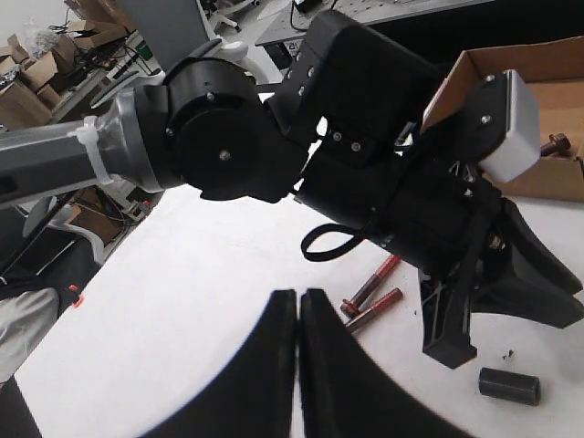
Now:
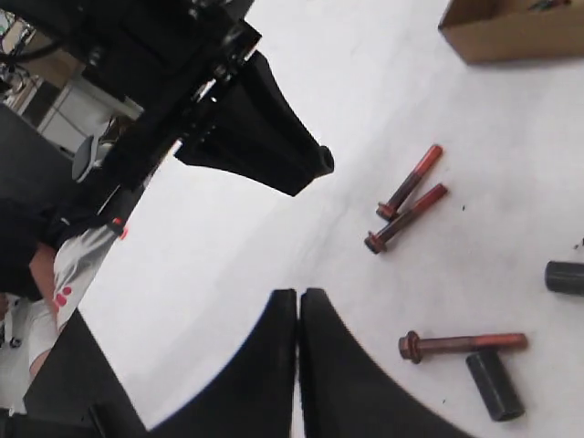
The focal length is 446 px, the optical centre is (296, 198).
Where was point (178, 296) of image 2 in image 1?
[132, 372]
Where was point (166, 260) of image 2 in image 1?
[123, 334]
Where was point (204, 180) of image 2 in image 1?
[174, 257]
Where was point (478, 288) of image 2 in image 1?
[425, 387]
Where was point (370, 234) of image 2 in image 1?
hidden
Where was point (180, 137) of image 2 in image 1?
moved
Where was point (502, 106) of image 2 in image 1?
hidden
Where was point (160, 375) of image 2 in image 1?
out of view
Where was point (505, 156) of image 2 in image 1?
hidden
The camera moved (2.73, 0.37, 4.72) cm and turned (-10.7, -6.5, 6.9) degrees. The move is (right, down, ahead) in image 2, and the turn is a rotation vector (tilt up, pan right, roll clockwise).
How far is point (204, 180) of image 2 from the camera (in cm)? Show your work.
Match in image 1: (174, 257)
Lens distortion: small
With the camera's turn undone = (174, 257) rotated by (10.7, 6.5, -6.9) degrees = (231, 184)
Disparity in x = 231 − 204 = 27 px
Pixels from centre = 231 − 296 = -65 px
Depth = (focal length × move right − pixels from centre × move ahead) ÷ disparity = (446 × 2.73 − (-65) × 4.72) ÷ 27 = (1217.58 − (-306.8)) ÷ 27 = 1524.38 ÷ 27 = 56.5 cm
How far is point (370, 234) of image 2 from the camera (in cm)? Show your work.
Match in image 1: hidden, so can't triangulate
Estimated depth ≈ 33.6 cm
